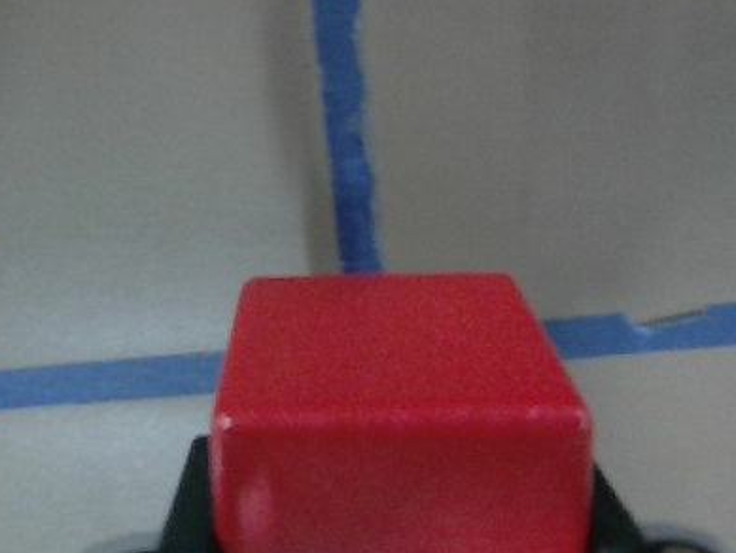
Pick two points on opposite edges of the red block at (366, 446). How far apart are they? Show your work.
True size ≈ 4.9 cm
Edge pixels: (212, 446), (589, 446)
Size in the image = 589 - 212 = 377 px
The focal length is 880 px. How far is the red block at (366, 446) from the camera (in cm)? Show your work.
Depth = focal length · true size / size in the image = 880 · 4.9 / 377 = 11.4 cm
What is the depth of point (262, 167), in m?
0.195
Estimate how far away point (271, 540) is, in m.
0.117
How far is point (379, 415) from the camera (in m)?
0.113
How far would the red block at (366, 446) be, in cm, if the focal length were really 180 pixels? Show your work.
Depth = focal length · true size / size in the image = 180 · 4.9 / 377 = 2.3 cm
